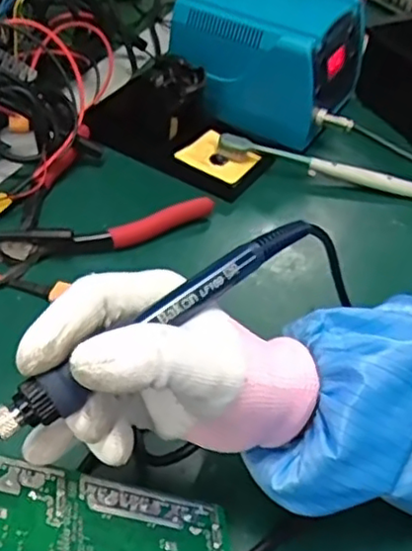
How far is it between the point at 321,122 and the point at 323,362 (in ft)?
1.13

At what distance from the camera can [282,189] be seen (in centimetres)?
56.0

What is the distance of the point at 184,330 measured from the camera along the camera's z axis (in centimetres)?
26.3

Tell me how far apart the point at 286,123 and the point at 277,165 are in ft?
0.12

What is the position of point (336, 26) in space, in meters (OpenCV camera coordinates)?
(0.110, -0.212, 0.585)

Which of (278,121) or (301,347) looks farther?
(278,121)

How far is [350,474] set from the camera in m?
0.29

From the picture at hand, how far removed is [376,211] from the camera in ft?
1.80

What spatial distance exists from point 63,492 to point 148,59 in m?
0.49

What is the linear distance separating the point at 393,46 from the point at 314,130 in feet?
0.49

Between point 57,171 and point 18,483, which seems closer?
point 18,483

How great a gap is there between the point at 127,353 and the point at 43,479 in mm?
84

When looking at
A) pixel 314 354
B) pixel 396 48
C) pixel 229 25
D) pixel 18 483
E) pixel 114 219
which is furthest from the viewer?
pixel 396 48

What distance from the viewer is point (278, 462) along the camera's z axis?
12.21 inches

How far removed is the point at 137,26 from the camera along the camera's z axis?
79.6 centimetres

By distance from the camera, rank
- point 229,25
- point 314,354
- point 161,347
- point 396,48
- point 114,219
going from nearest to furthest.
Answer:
point 161,347 < point 314,354 < point 114,219 < point 229,25 < point 396,48

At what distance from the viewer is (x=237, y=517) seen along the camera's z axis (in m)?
0.35

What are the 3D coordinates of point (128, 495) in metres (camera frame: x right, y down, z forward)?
(-0.036, 0.103, 0.303)

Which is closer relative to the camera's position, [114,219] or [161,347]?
[161,347]

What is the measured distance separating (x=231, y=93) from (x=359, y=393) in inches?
14.89

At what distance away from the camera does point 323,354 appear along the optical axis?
0.979 feet

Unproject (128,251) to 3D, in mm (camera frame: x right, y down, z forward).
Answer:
(-57, -17, 485)

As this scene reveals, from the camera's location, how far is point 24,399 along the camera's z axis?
247 mm
